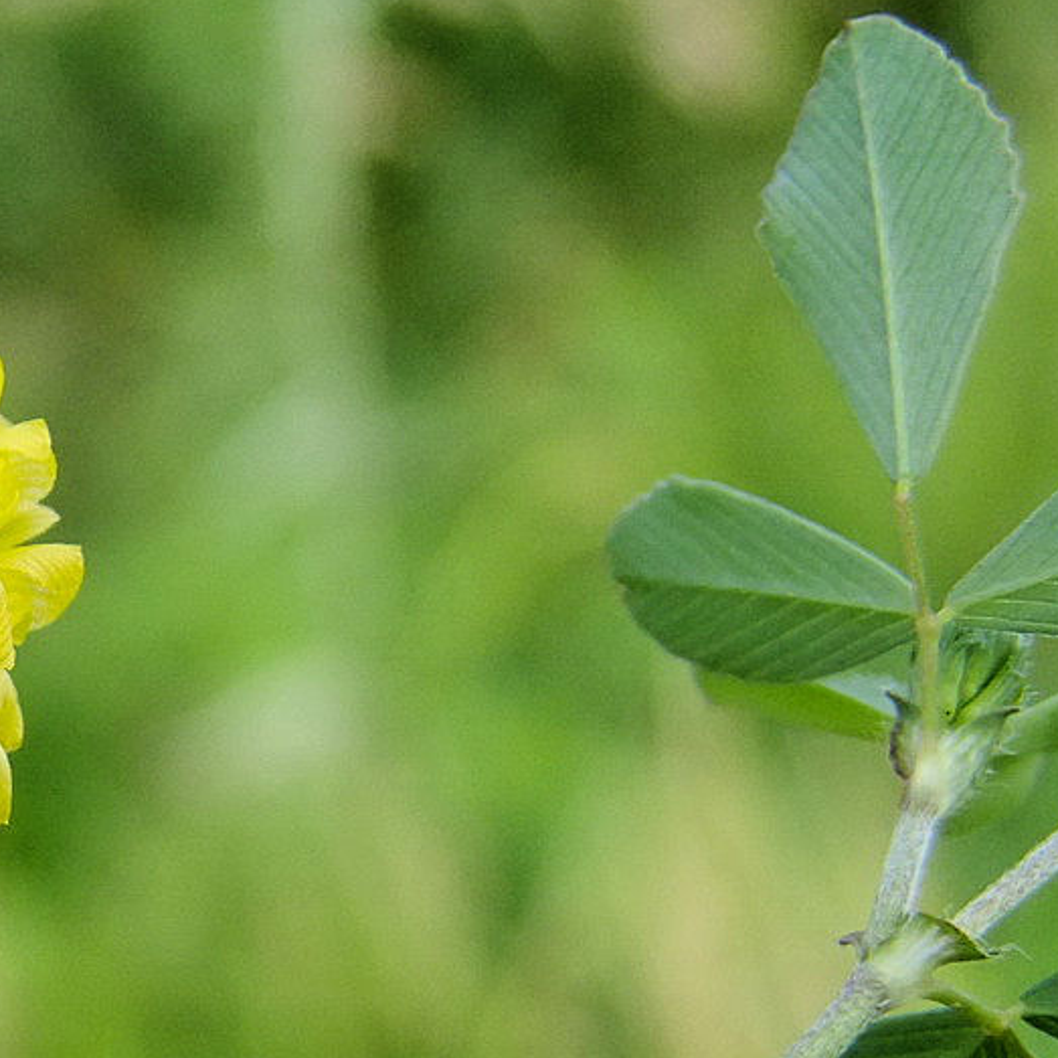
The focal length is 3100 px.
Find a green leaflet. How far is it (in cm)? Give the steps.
Position in the image: (897, 229)
Opposite edges: (883, 17), (901, 478)
Size in pixels = sqrt((901 - 883)^2 + (478 - 17)^2) = 461 px
Actual size ≈ 1.1 cm
Depth = focal length * actual size / size in pixels = 3100 * 1.1 / 461 = 7.4 cm
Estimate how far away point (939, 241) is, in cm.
7.2
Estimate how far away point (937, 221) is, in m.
0.07
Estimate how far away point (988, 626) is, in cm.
6.9
